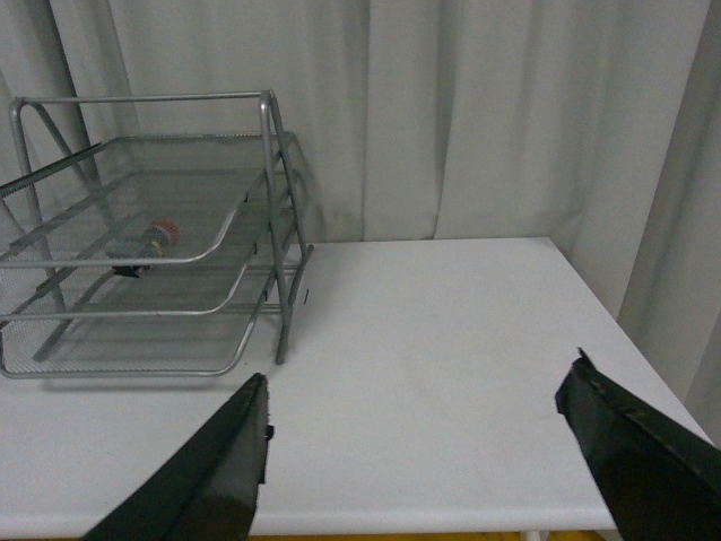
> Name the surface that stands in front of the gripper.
It is a plain white tabletop.
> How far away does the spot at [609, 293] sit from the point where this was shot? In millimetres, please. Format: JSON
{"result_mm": 731}
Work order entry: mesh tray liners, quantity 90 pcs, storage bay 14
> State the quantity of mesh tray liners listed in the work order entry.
The listed quantity is 90 pcs.
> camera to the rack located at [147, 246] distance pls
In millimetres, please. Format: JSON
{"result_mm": 440}
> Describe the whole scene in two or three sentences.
A silver wire-mesh rack with three tiers stands at the left of a white table, with a small object with red, grey and black parts on one of its shelves. Pale curtains hang behind the table, and two dark gripper fingers reach in from the bottom of the view. The rest of the tabletop is mostly empty.
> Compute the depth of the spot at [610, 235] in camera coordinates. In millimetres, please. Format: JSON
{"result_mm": 704}
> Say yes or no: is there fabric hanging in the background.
Yes, pale curtains hang in the background.
